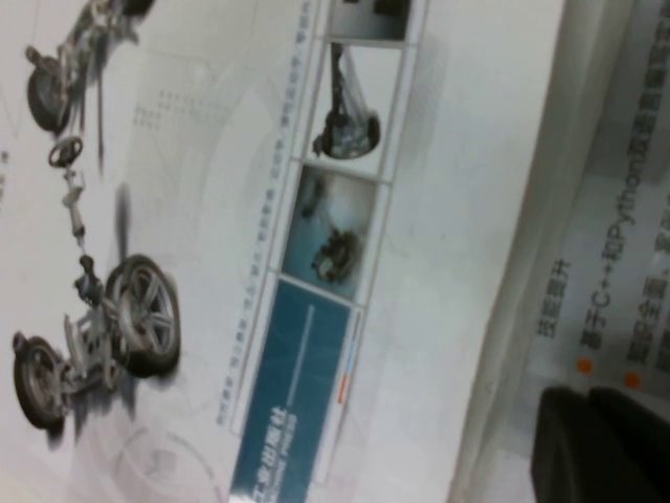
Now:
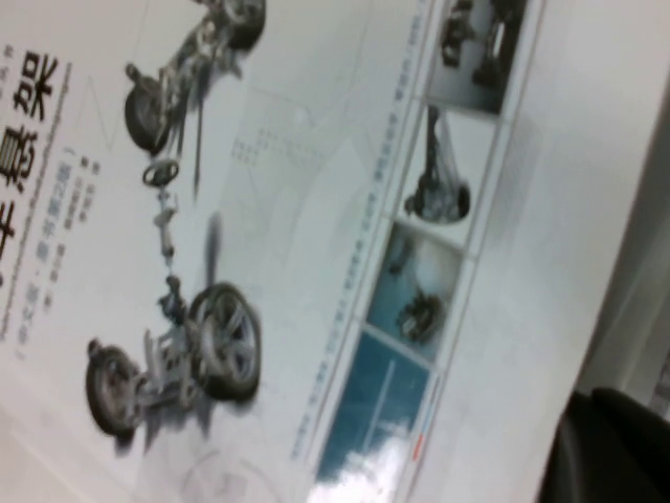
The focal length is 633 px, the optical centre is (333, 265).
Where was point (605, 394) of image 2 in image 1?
on the gripper
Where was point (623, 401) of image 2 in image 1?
on the gripper
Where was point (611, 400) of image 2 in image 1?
on the gripper
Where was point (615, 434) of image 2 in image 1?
on the gripper
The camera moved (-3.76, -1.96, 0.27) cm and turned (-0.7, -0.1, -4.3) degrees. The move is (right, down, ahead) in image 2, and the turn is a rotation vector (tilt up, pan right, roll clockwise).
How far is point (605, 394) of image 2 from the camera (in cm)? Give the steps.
Same point in image 1: it moves with the camera, so can't triangulate
Depth ~ 11.0 cm
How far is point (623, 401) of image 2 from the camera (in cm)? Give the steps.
Same point in image 1: it moves with the camera, so can't triangulate
Depth ~ 10.7 cm
